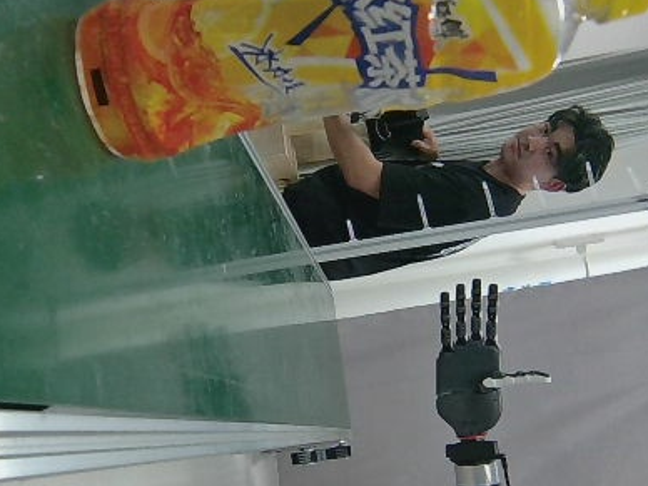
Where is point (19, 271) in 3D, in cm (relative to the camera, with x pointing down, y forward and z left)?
(0.8, 21.7, 8.8)

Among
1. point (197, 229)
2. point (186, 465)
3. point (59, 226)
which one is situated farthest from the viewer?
point (186, 465)

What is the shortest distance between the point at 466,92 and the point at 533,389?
4.844ft

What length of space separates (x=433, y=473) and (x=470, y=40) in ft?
4.94

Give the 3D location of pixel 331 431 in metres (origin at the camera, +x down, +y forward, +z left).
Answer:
(0.271, 1.094, -0.011)

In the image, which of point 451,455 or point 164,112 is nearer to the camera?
point 164,112

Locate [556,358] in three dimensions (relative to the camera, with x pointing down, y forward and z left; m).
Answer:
(0.250, 1.694, -0.500)

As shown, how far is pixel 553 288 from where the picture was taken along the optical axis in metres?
1.73

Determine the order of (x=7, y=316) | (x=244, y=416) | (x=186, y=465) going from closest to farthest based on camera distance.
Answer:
(x=7, y=316)
(x=244, y=416)
(x=186, y=465)

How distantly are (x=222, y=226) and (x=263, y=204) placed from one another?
0.22 meters

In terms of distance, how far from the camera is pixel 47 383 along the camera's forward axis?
0.735 feet

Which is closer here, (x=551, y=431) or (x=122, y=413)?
(x=122, y=413)

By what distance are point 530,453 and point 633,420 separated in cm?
22.1

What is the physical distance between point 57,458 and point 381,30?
188 mm

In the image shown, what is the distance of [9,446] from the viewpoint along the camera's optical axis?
0.20 m

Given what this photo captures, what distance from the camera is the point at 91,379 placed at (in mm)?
259

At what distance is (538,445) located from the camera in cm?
165.6

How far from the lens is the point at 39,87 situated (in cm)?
25.7

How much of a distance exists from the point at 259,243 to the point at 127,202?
37.0cm

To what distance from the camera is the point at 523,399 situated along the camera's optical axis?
168.3 cm

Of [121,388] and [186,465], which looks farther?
[186,465]

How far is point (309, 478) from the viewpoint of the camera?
1701 mm

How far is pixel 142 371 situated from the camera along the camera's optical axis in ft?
1.04
